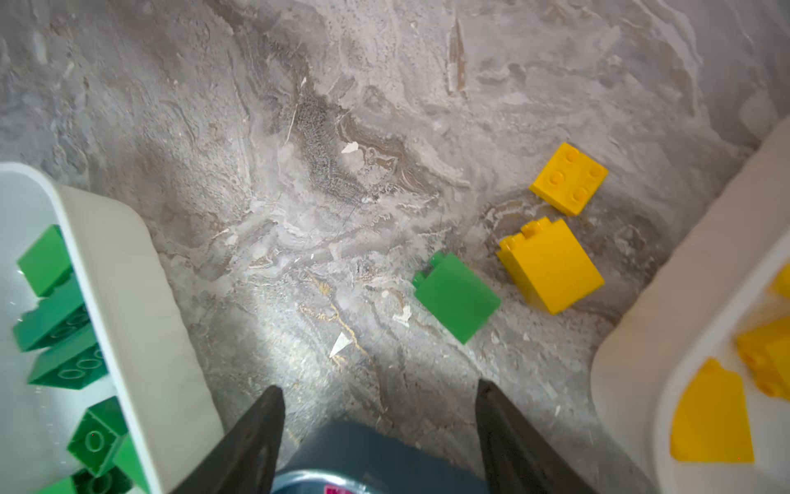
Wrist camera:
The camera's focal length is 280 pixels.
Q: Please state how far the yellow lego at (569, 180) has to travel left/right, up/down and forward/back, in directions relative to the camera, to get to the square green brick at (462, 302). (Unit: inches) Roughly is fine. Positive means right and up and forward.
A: (-3, -3, -1)
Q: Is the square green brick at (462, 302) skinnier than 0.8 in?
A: No.
